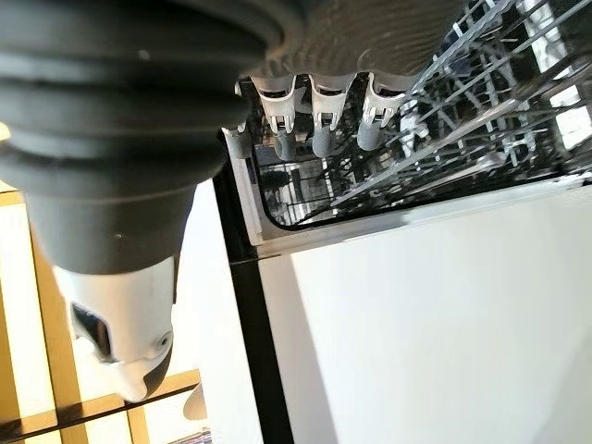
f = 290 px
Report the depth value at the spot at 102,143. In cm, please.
4.8 cm.

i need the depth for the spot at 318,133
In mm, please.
177 mm.

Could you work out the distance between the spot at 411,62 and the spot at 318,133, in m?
0.097 m.

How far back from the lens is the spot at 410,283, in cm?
26.1 cm.

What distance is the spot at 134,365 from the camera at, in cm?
8.6 cm.

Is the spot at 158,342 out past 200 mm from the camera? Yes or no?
No.

